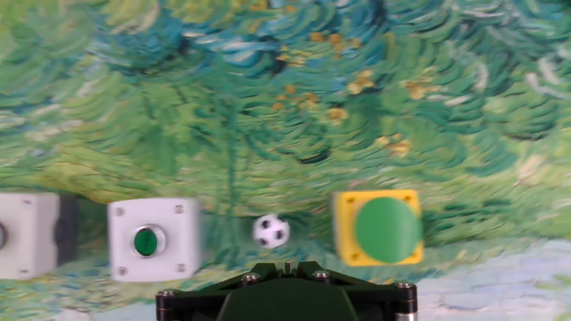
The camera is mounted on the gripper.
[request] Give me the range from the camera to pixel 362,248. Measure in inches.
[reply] 14.2 inches
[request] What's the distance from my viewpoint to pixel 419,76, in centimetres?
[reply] 45.5 centimetres
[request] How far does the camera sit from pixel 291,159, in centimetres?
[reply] 44.4 centimetres
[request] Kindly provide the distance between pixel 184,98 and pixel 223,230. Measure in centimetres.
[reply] 15.1 centimetres
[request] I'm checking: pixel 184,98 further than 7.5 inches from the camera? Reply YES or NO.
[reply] YES
